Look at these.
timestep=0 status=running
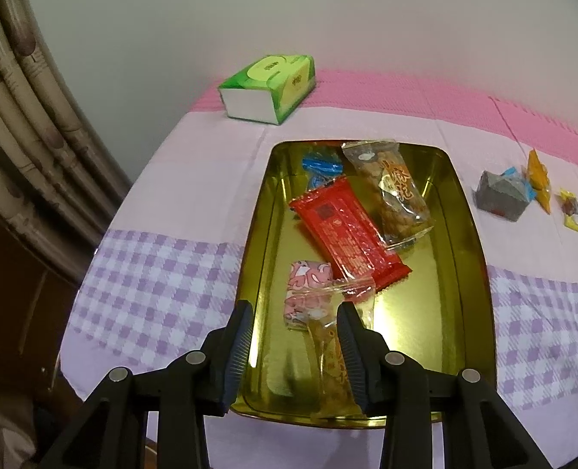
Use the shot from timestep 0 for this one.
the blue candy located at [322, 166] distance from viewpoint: 0.270 metres
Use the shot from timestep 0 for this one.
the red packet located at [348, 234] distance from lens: 0.224 metres
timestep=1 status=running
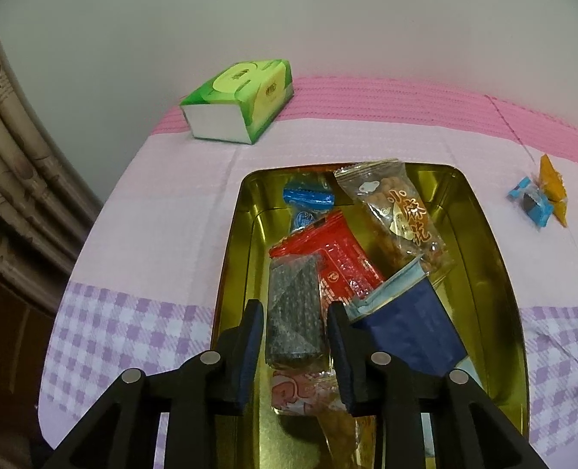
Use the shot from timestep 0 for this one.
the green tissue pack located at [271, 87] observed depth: 0.312 metres
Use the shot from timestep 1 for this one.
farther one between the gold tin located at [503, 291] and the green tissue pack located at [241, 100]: The green tissue pack
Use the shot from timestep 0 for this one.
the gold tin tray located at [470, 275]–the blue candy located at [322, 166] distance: 0.180 metres
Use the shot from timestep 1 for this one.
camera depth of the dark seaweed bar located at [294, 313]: 0.125 metres
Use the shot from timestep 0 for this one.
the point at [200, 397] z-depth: 0.064 metres
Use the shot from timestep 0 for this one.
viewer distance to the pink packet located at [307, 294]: 0.191 metres
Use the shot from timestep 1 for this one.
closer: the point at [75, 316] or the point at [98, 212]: The point at [75, 316]
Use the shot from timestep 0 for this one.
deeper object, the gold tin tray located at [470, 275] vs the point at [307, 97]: The point at [307, 97]
